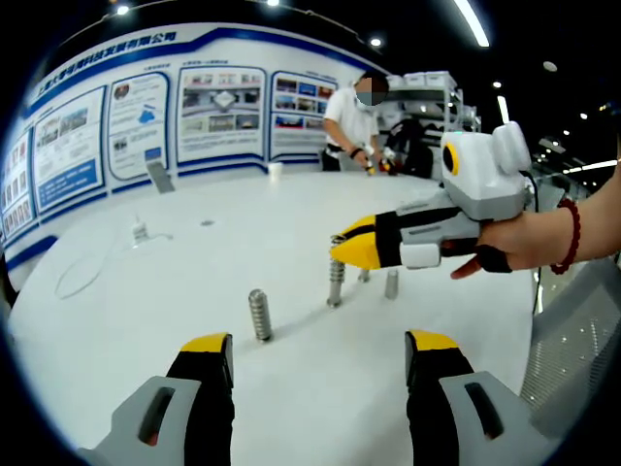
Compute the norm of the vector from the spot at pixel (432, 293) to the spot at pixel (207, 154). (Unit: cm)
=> 217.3 cm
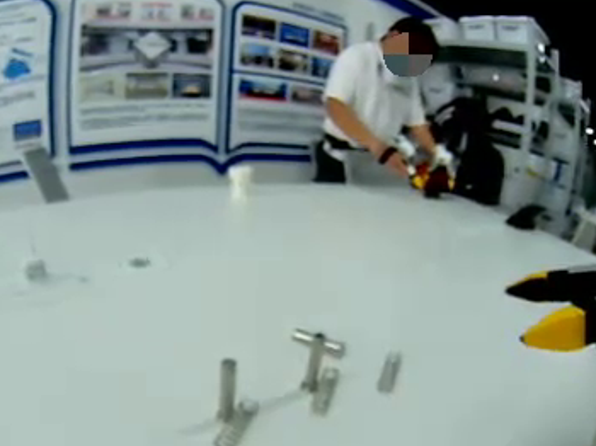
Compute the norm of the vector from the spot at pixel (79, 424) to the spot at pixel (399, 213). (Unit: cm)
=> 104.6 cm
